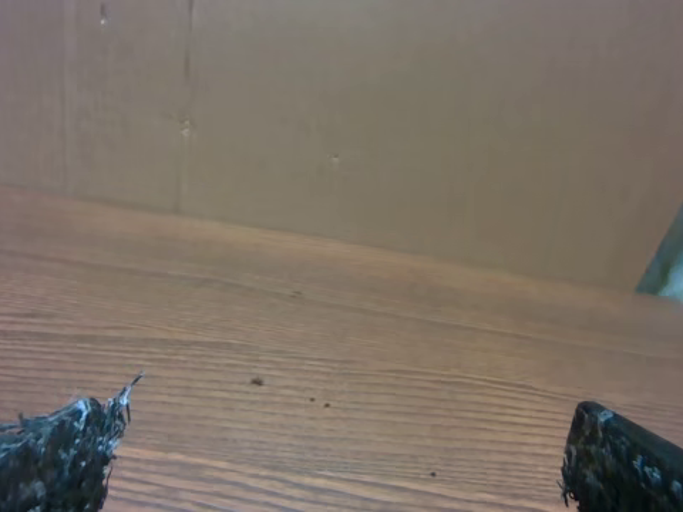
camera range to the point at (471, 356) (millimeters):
449
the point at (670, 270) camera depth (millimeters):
667
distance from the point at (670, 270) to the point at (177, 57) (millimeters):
735
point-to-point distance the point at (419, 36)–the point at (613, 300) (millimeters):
443
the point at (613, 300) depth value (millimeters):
637
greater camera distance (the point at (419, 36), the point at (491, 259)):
point at (491, 259)
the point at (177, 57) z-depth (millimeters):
546
